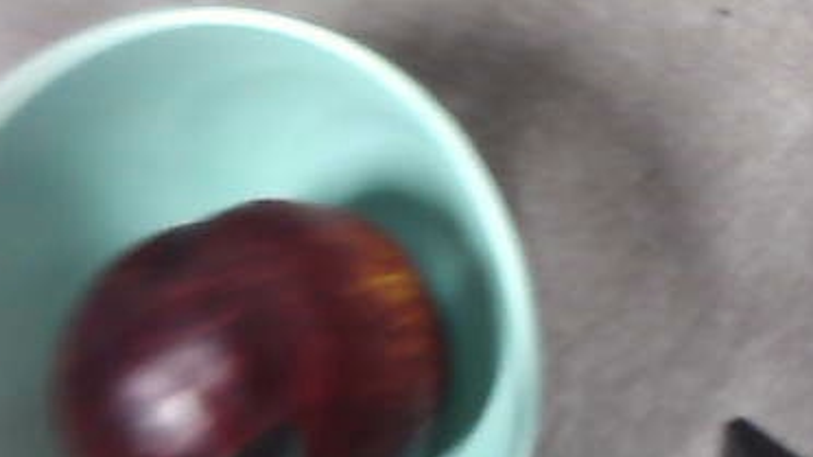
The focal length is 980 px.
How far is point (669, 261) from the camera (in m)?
0.192
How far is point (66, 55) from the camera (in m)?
0.173
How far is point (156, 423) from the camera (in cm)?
14.7
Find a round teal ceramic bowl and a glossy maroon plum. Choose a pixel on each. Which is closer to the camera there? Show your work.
Round teal ceramic bowl: pixel (156, 121), depth ≈ 19.1 cm
Glossy maroon plum: pixel (267, 313), depth ≈ 15.3 cm
Comparison: 15.3 < 19.1
Answer: glossy maroon plum
